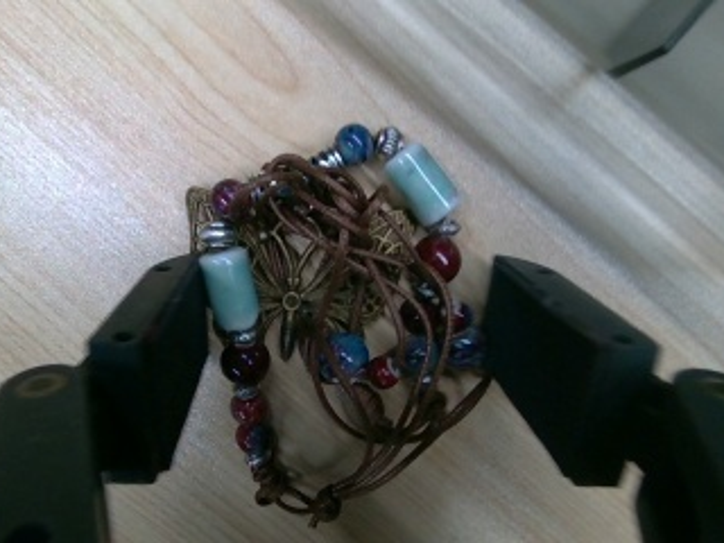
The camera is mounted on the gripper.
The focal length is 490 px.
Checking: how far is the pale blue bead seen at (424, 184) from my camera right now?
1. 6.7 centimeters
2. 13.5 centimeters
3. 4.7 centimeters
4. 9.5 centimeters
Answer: 4. 9.5 centimeters
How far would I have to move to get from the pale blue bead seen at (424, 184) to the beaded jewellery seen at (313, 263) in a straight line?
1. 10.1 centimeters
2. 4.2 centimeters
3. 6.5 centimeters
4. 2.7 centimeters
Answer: 4. 2.7 centimeters
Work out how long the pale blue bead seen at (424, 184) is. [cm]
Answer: 1.5 centimeters
